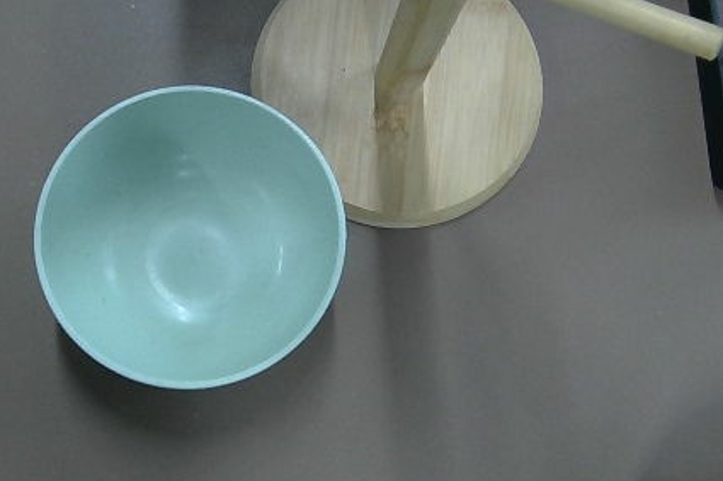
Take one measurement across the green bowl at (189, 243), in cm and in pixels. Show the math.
Real size ~ 13.3 cm
Opposite edges: (34, 237), (344, 237)
Size in pixels = 344 - 34 = 310 px
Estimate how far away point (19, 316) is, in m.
0.389
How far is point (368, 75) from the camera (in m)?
0.404
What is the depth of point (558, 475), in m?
0.379
